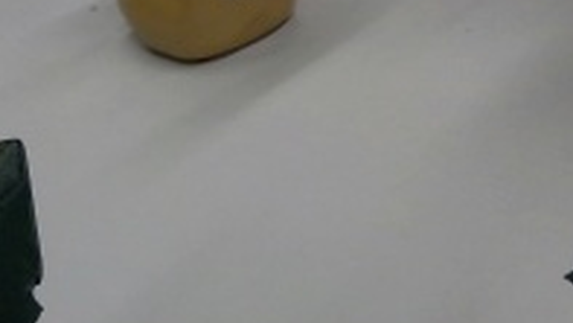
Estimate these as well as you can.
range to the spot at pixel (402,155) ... 23.4 cm
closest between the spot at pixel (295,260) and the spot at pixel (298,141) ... the spot at pixel (295,260)
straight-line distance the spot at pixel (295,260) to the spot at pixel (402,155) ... 6.4 cm
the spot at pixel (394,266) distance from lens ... 19.4 cm
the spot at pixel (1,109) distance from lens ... 26.6 cm
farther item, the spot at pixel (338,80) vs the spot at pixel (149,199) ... the spot at pixel (338,80)
